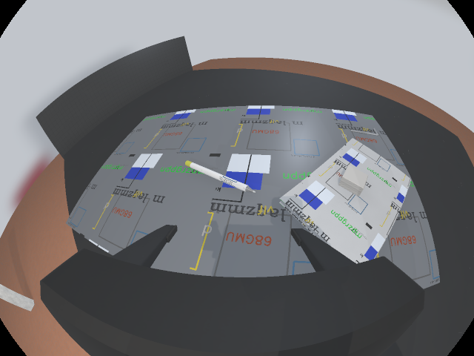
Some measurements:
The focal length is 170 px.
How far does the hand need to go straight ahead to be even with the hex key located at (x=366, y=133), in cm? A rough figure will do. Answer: 17 cm
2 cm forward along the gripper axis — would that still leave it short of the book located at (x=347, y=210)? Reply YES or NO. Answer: YES
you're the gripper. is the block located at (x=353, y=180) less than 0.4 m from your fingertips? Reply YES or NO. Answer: YES
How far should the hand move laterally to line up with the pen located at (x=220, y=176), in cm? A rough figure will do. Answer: Left 2 cm
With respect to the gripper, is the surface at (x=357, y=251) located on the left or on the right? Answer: Right
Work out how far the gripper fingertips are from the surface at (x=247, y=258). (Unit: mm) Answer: 68 mm
